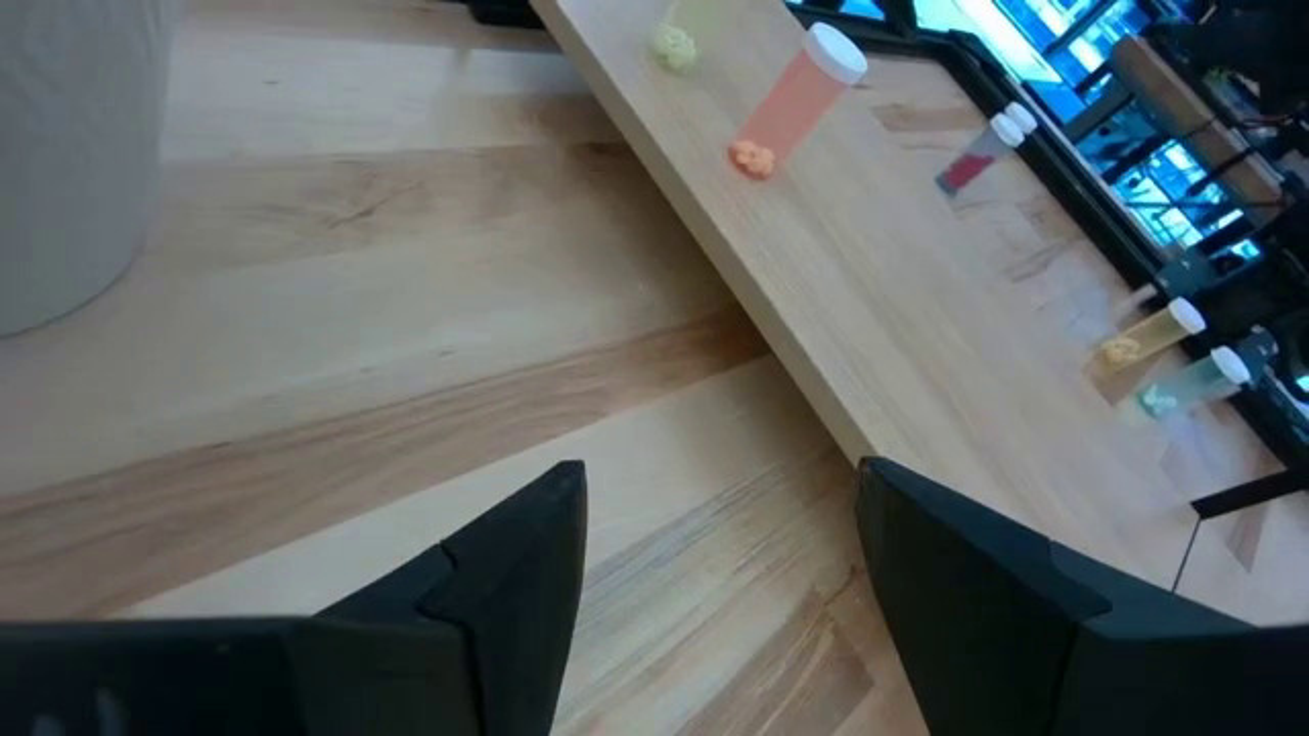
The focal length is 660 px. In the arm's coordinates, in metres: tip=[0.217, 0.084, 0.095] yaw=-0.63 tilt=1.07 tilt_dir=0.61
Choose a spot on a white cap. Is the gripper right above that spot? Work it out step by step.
White cap: at (833, 52)
Spot straight below the gripper: (497, 639)
Gap right in the picture ≈ 0.064 m
Gap up in the picture ≈ 0.196 m
Picture right, in the arm's axes = (cos(yaw), sin(yaw)) = (cos(-0.63), sin(-0.63)) = (0.808, -0.589)
Picture up, in the arm's axes = (-sin(yaw), cos(yaw)) = (0.589, 0.808)
Move = gap right × picture right + gap up × picture up = 0.064 × (0.808, -0.589) + 0.196 × (0.589, 0.808) = (0.167, 0.121) m
Target = tip + move = (0.217, 0.084) + (0.167, 0.121) = (0.384, 0.205) m
Distance to move = √(0.167² + 0.121²) = 0.206 m
Lined up (within 0.02 m)? 0.206 ≥ 0.02, so no
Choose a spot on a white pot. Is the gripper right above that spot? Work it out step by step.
White pot: at (84, 48)
Spot straight below the gripper: (497, 639)
Gap right in the picture ≈ -0.122 m
Gap up in the picture ≈ 0.078 m
Picture right, in the arm's axes = (cos(yaw), sin(yaw)) = (cos(-0.63), sin(-0.63)) = (0.808, -0.589)
Picture up, in the arm's axes = (-sin(yaw), cos(yaw)) = (0.589, 0.808)
Move = gap right × picture right + gap up × picture up = -0.122 × (0.808, -0.589) + 0.078 × (0.589, 0.808) = (-0.053, 0.135) m
Target = tip + move = (0.217, 0.084) + (-0.053, 0.135) = (0.164, 0.219) m
Distance to move = √((-0.053)² + 0.135²) = 0.145 m
Lined up (within 0.02 m)? 0.145 ≥ 0.02, so no
